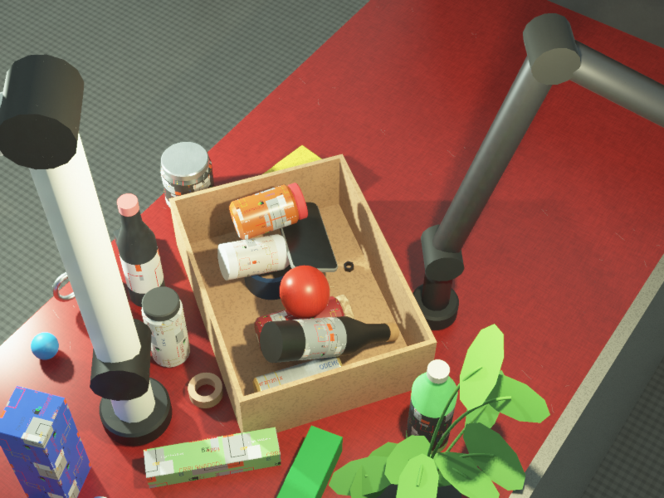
The box located at column 212, row 457: how long? Measure in meters.

0.19 meters

Is the box located at column 212, row 457 small enough across to fit a 0.1 meters opening?

yes

distance from camera to the jar located at column 166, row 326? Measure in meters.

1.52 meters

Please tell me the depth of the bottle located at column 432, row 403 as seen from the camera. Measure in meters.

1.42 meters

